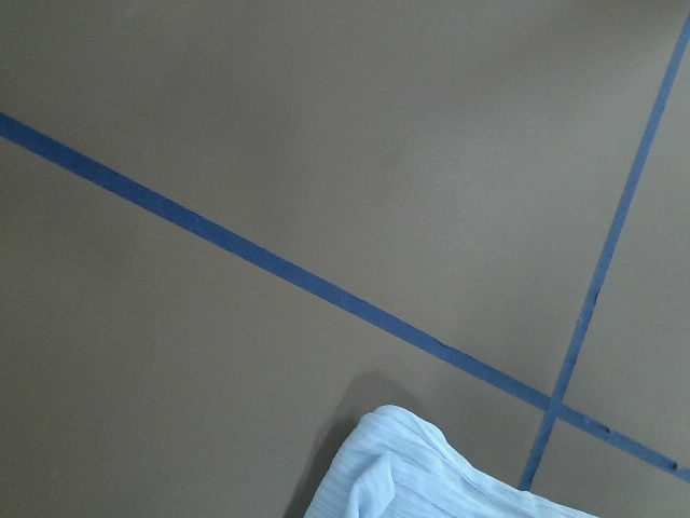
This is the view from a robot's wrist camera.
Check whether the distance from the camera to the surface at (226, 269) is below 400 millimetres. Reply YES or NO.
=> YES
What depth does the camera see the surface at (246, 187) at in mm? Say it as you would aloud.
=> two hundred sixty-eight millimetres
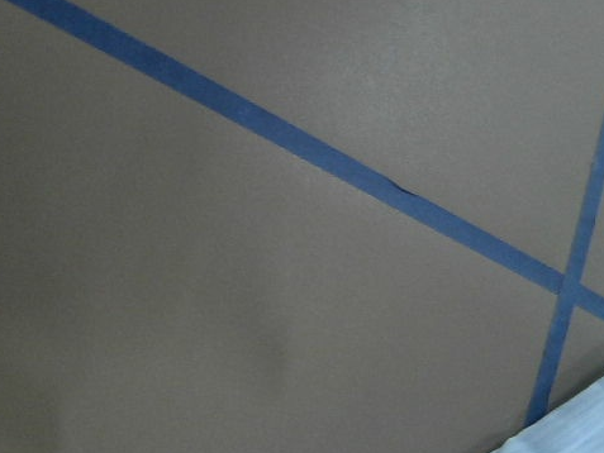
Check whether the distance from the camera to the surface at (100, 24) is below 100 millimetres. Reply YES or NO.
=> NO
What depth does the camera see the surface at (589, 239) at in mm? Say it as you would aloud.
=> two hundred sixty-eight millimetres
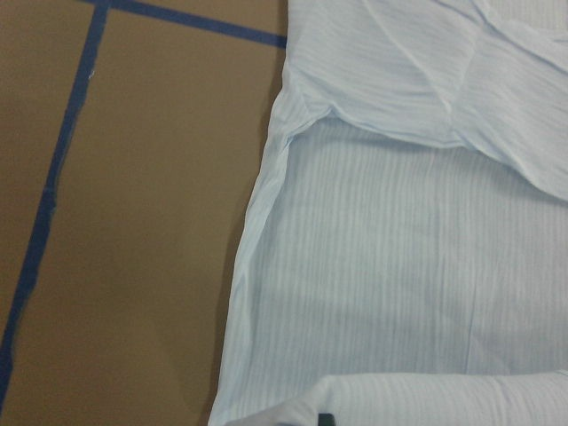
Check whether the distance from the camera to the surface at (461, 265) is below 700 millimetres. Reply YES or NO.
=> YES
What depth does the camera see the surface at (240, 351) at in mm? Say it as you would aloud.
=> two hundred fifty-seven millimetres
